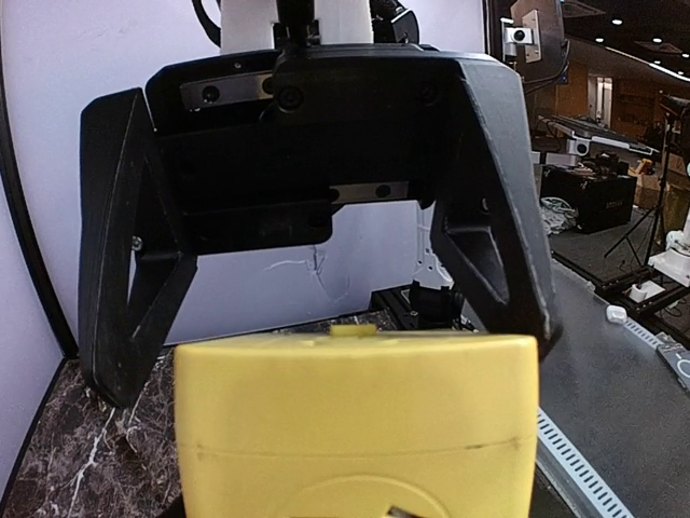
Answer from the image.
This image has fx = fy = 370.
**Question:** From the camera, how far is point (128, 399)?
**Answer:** About 6.5 cm from the camera.

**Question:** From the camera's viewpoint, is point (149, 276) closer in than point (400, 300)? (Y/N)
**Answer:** Y

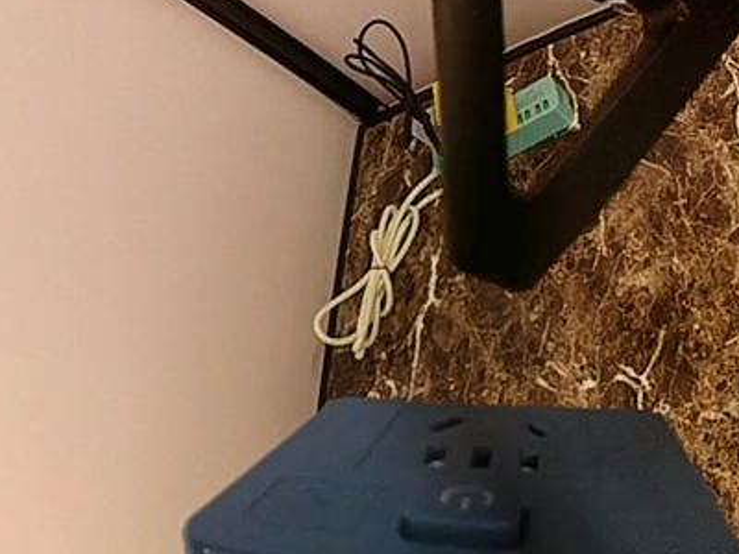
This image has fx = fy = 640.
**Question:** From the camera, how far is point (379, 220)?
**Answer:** About 76.9 cm from the camera.

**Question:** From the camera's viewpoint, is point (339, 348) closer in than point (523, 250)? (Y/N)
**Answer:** N

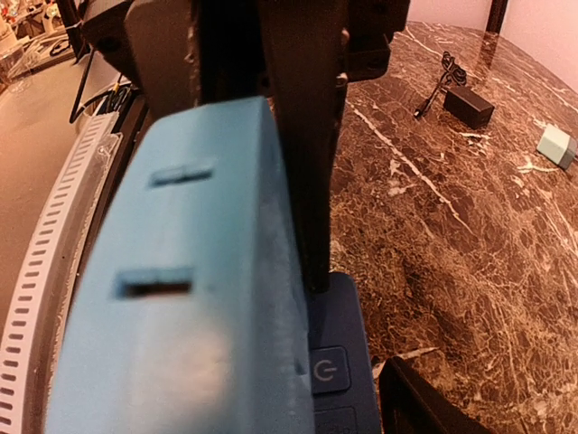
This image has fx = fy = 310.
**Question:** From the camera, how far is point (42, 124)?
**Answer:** About 35.1 cm from the camera.

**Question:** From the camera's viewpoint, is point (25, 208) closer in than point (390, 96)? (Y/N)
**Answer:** Y

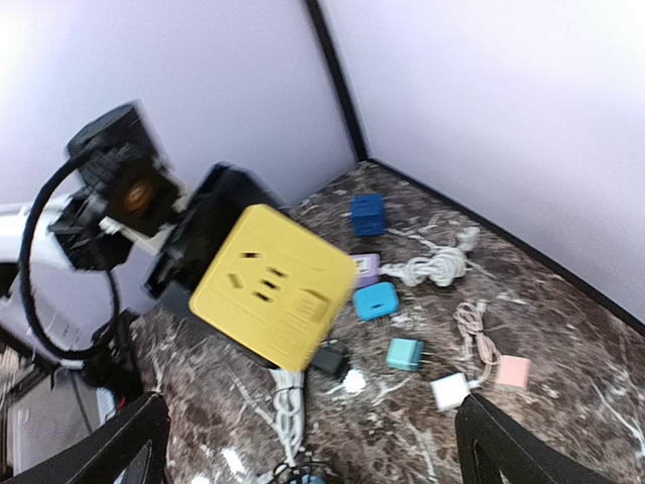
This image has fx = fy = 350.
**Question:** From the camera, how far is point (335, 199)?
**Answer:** About 79.2 cm from the camera.

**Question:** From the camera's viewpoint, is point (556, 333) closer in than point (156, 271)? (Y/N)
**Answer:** N

